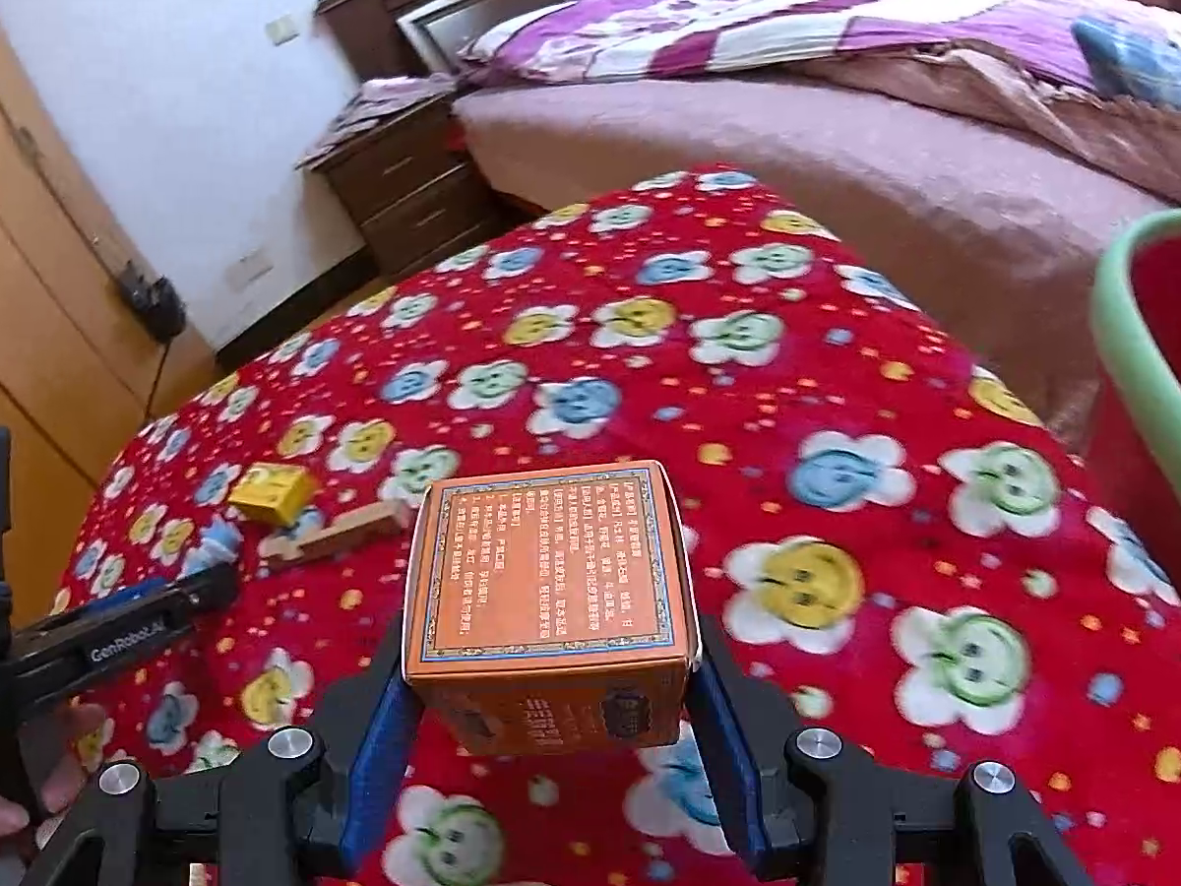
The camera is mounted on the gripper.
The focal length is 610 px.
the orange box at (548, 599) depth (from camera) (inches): 4
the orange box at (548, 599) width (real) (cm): 5
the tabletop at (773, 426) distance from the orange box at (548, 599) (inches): 5
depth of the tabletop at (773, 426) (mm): 199
